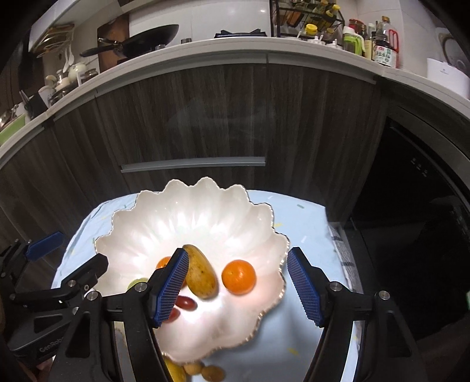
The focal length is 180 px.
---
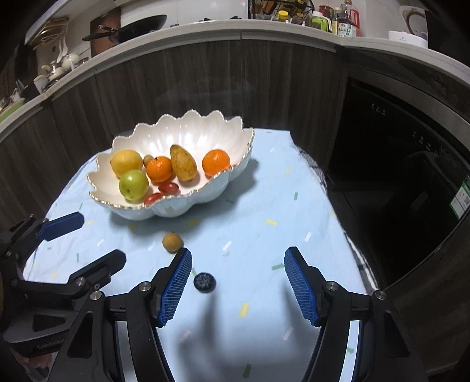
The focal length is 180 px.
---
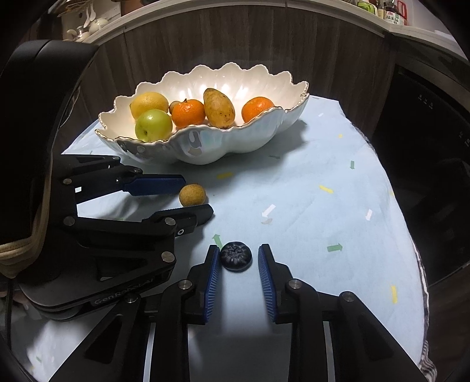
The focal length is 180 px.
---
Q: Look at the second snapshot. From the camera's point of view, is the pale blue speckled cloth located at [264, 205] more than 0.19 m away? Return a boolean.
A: true
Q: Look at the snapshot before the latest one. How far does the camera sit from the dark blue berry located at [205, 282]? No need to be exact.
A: 0.16 m
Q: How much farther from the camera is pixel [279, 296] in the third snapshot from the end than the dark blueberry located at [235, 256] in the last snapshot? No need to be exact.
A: 0.05 m
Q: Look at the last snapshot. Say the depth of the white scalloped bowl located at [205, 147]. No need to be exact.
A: 0.13 m
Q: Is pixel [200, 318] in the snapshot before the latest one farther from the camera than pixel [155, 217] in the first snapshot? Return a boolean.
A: false
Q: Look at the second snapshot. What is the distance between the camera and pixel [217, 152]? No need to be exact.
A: 0.26 m
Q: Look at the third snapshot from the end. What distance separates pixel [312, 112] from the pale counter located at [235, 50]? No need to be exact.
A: 0.28 m
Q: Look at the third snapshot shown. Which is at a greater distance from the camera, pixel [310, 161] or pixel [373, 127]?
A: pixel [373, 127]
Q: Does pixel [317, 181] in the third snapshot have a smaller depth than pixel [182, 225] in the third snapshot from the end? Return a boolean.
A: true
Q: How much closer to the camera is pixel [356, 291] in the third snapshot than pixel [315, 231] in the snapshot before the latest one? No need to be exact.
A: 0.11 m
